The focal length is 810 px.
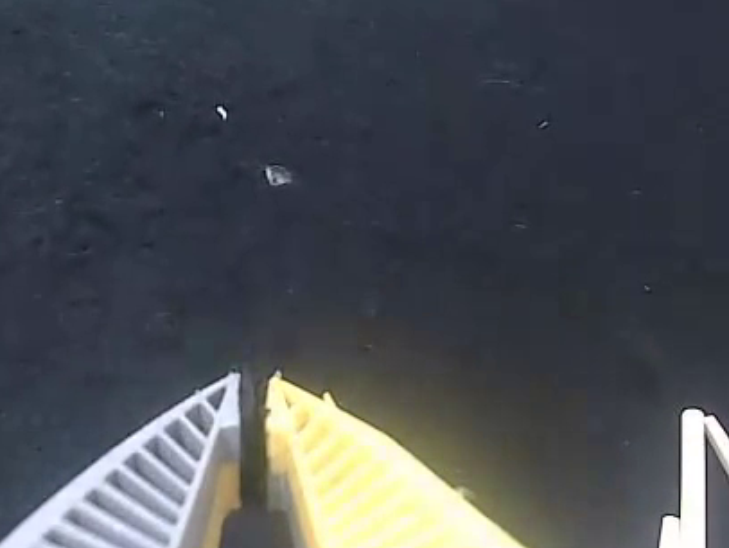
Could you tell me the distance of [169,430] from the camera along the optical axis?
123 millimetres

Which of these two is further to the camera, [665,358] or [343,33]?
[343,33]

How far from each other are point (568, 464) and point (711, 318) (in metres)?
0.073

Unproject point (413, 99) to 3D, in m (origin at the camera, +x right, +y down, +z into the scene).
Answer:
(0.017, -0.059, 0.276)

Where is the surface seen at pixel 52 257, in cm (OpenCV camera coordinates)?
(-8.3, -0.4, 21.4)

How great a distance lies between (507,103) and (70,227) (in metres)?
0.151

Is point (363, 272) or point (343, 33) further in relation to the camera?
point (343, 33)

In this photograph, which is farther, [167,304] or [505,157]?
[505,157]

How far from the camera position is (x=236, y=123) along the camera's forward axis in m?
0.254

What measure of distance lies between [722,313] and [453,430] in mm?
98

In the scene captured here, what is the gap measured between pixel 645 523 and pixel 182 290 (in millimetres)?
133

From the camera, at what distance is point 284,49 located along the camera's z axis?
277mm

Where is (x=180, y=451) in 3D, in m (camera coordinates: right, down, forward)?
(-0.026, 0.025, 0.116)

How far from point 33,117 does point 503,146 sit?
14.8 centimetres

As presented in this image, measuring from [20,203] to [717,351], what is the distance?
20.3 centimetres

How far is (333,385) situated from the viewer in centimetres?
21.1

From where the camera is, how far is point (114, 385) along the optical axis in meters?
0.198

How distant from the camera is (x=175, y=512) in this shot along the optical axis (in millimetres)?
103

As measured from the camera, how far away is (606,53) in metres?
0.310

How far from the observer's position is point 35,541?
3.72 inches

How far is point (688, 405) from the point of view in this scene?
0.755ft
